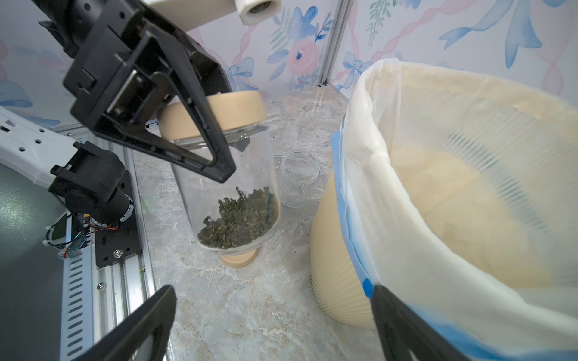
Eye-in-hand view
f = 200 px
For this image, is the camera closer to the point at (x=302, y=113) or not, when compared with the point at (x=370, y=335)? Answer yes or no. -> no
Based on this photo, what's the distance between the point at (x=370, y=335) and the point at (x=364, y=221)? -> approx 292 mm
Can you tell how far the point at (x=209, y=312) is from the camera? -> Roughly 333 mm from the viewpoint.
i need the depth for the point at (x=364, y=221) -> Approximately 157 mm.
